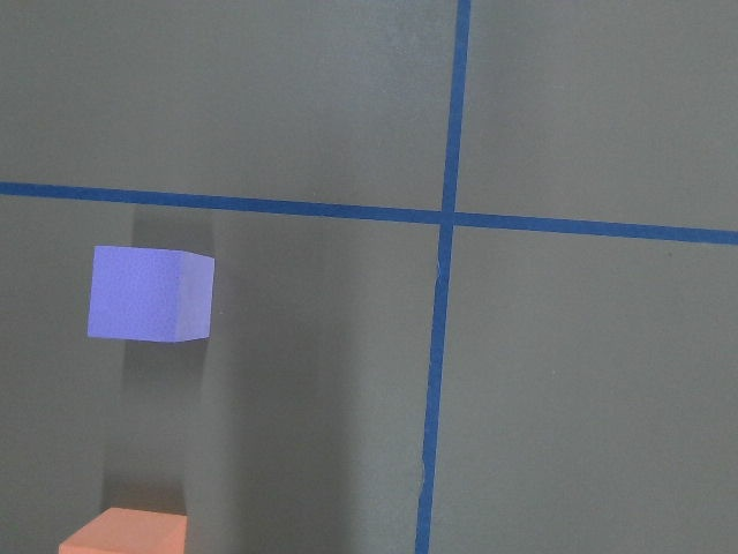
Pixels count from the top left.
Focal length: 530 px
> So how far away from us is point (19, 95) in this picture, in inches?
That's 16.7 in.
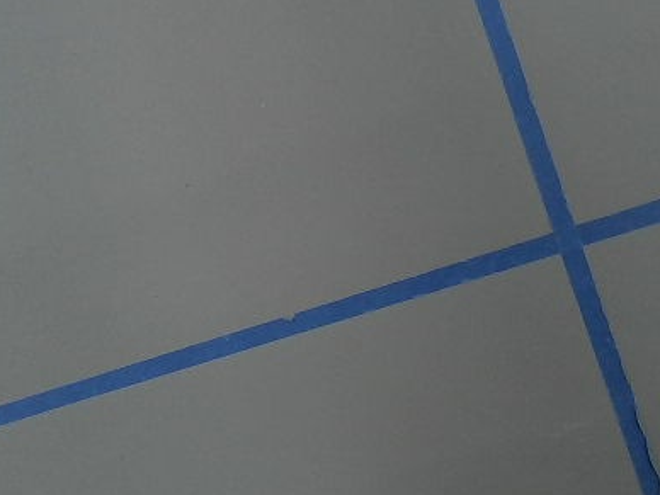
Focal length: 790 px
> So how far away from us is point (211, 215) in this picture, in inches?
That's 15.4 in.
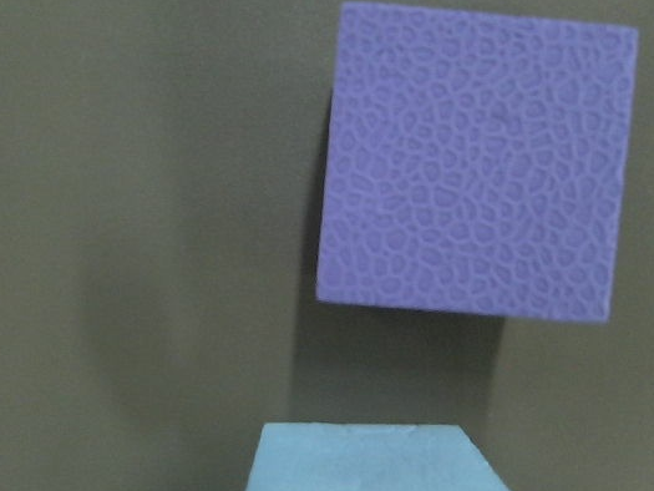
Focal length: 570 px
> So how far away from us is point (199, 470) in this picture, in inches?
That's 7.1 in.
